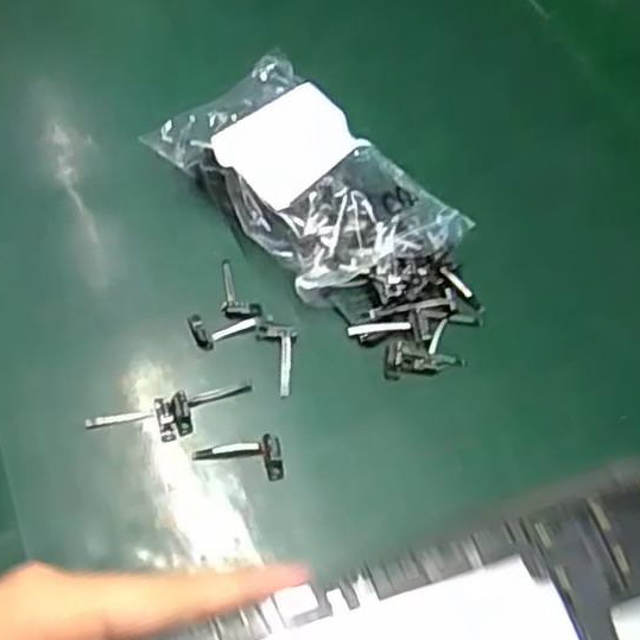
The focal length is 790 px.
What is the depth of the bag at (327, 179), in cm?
37.5
